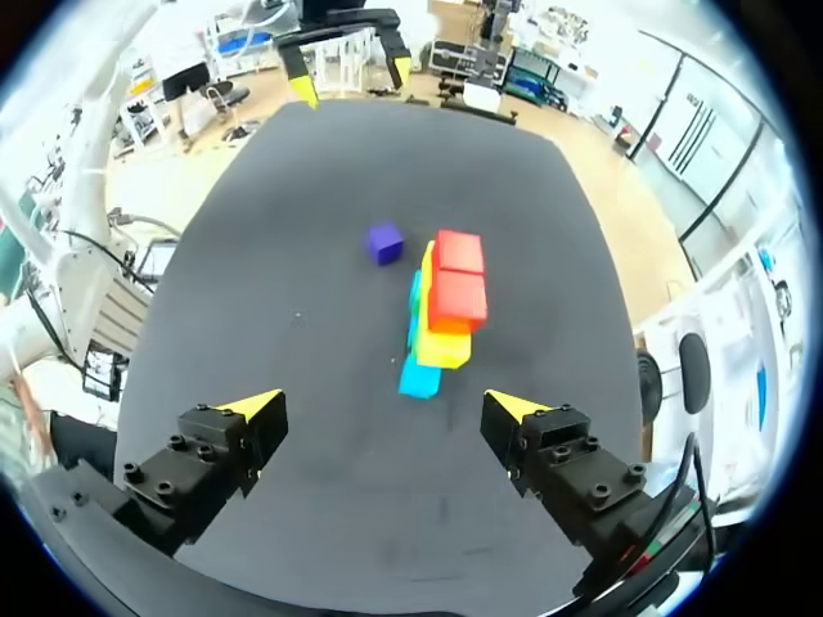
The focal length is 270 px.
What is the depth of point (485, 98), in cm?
176.5
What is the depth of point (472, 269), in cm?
16.1
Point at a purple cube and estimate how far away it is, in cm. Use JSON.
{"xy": [383, 237], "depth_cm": 28.2}
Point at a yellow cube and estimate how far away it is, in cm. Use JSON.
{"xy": [441, 350], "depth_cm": 16.9}
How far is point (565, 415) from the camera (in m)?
0.068
